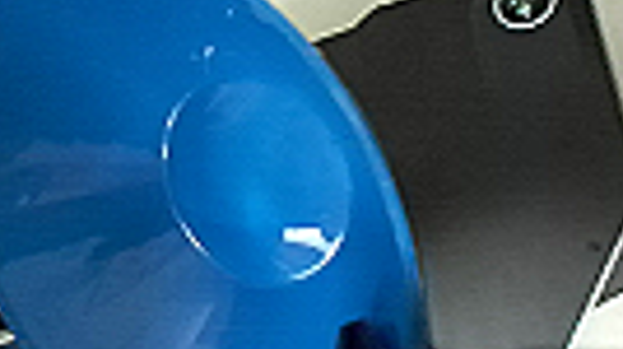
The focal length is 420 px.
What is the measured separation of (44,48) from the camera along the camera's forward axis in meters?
0.163

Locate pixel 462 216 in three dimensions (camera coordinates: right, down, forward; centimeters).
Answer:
(14.3, 3.9, 40.0)

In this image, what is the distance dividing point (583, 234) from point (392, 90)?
0.216 m

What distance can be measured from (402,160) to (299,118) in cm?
28.4

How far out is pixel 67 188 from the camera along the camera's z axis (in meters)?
0.188

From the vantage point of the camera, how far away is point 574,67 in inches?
14.63

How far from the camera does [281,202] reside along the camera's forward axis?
0.175m

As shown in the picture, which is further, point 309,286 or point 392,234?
point 309,286

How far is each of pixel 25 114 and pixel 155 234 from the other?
2.95 inches

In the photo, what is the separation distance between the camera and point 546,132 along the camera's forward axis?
37.6cm

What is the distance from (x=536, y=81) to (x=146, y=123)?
0.349 m

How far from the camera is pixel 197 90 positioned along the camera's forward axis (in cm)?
17.9

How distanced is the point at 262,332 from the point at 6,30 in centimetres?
15.7

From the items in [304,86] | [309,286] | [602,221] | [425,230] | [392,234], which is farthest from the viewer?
[425,230]

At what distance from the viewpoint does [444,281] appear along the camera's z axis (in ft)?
1.311

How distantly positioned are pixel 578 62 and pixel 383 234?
34.6 centimetres

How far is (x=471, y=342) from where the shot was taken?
38.1cm

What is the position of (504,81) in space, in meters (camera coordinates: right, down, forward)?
(0.183, -0.089, 0.396)

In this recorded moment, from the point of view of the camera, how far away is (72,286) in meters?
0.190

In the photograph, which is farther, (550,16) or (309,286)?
(550,16)

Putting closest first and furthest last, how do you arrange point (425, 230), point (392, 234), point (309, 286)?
point (392, 234) → point (309, 286) → point (425, 230)

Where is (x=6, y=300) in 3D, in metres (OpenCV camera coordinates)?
(-0.131, 0.054, 0.182)
